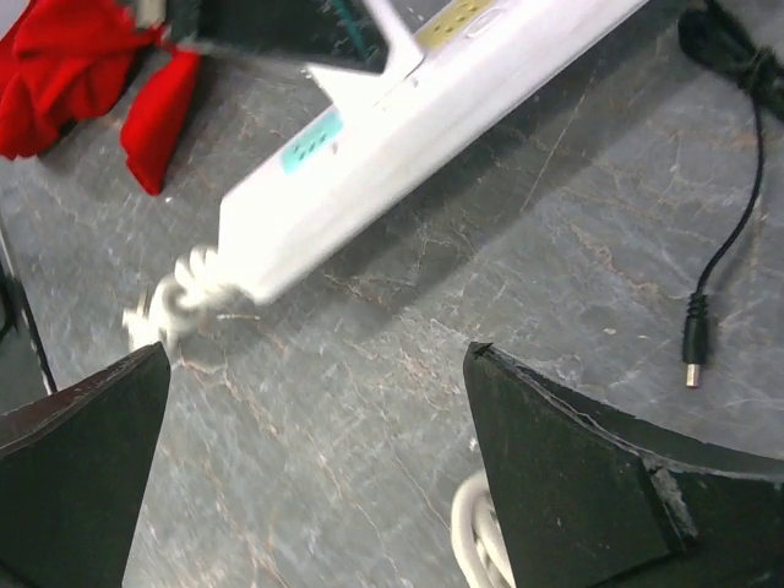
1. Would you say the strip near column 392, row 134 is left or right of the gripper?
right
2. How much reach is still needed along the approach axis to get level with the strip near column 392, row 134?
~98 mm
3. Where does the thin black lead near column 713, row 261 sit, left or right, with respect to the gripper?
right
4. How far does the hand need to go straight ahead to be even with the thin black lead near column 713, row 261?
~51 mm
